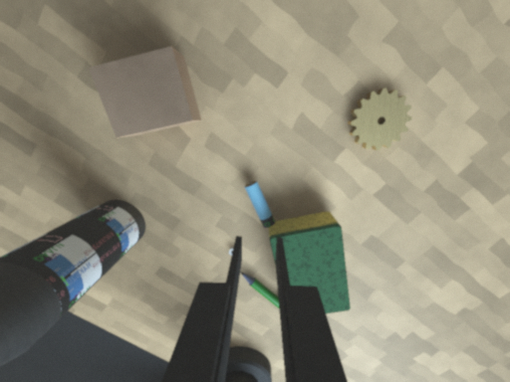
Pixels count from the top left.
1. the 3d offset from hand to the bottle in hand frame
0.133 metres to the left, then 0.009 metres down, then 0.017 metres back
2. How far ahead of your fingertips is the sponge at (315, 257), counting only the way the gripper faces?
approximately 0.047 metres
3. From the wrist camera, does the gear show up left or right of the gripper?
right
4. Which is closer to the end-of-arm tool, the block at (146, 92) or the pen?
the pen
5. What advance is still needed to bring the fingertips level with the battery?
approximately 0.068 metres
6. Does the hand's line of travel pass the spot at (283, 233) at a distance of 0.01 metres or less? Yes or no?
no
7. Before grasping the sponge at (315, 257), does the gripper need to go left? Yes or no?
no
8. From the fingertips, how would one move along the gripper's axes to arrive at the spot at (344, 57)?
0.072 metres to the right, then 0.138 metres up, then 0.086 metres forward
